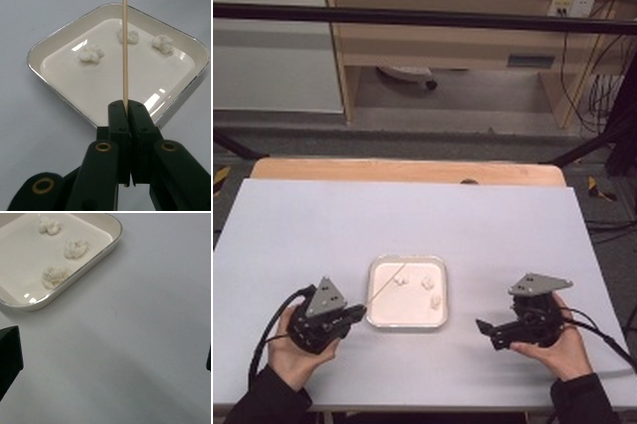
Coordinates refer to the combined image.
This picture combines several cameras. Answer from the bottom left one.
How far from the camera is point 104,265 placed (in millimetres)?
201

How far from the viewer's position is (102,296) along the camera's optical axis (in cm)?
18.0

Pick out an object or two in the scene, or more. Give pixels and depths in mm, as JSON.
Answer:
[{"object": "tray", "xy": [33, 304], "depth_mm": 154}]

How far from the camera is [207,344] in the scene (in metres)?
0.15

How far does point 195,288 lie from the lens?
18.4 centimetres

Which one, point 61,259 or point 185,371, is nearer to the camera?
point 185,371

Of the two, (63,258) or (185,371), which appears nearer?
(185,371)

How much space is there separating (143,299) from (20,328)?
113 mm

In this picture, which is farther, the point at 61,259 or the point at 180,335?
the point at 61,259

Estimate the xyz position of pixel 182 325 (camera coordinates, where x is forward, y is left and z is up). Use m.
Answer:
(0.164, -0.064, -0.006)

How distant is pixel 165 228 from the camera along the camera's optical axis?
230 millimetres

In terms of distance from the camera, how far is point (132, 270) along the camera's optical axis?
0.645 feet

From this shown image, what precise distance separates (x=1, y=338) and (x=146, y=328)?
0.383 ft

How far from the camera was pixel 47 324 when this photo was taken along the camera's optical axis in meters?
0.17

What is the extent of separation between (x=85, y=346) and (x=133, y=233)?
0.15 meters

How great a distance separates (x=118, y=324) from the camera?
0.17 meters

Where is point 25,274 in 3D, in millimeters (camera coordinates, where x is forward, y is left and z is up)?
(192, 82, 46)

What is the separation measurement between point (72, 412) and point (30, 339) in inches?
2.65
